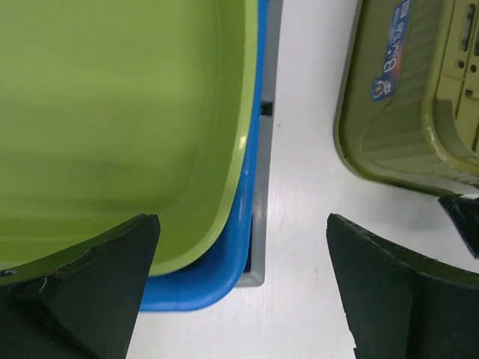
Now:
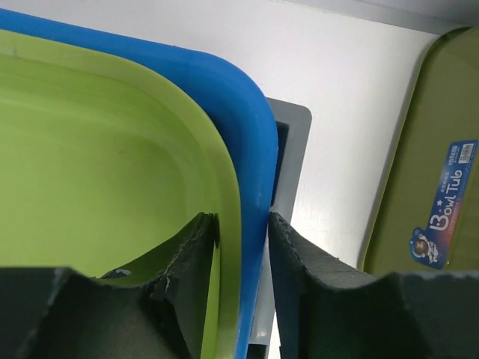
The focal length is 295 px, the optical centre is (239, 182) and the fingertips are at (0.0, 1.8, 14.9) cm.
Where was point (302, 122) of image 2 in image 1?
out of view
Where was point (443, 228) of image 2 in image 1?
[393, 66]
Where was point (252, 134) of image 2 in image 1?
out of view
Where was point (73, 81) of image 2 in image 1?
out of view
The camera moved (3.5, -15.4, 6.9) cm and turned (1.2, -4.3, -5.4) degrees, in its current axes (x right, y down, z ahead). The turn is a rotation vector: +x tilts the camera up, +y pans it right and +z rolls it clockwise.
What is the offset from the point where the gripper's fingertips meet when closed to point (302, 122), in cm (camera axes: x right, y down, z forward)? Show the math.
In image 1: out of view, so can't triangulate
Estimated depth ≈ 17.1 cm
Right of the camera = (x - centre x) · depth / focal length = (302 - 239) · 17.1 / 295 = 3.7 cm
Down from the camera = (y - centre y) · depth / focal length = (122 - 182) · 17.1 / 295 = -3.5 cm
Offset = (right, down, depth) - fingertips = (3.7, -3.5, 17.1) - (0.0, 1.8, 14.9) = (3.7, -5.3, 2.2) cm
Would closing now pinch that exact spot? no
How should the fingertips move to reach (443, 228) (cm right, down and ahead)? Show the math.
In image 1: (393, 66)
Lens distortion: small
Corrected for the turn = (393, 66) rotated by (-1.2, 4.3, 5.4) degrees = (432, 85)
Shift in y = 85 - 228 = -143 px
Pixels from centre = 85 - 182 = -97 px
Depth = (focal length · move down - pixels from centre · move ahead) / shift = (295 · (-15.4) - (-97) · 6.9) / (-143) = (-4543 - (-669.3)) / (-143) = -3873.7 / (-143) = 27.1 cm
Right of the camera ≈ 19.0 cm
Down from the camera ≈ 4.3 cm
Offset = (right, down, depth) - fingertips = (19.0, 4.3, 27.1) - (0.0, 1.8, 14.9) = (19.0, 2.5, 12.2) cm
Would closing now pinch that exact spot? no
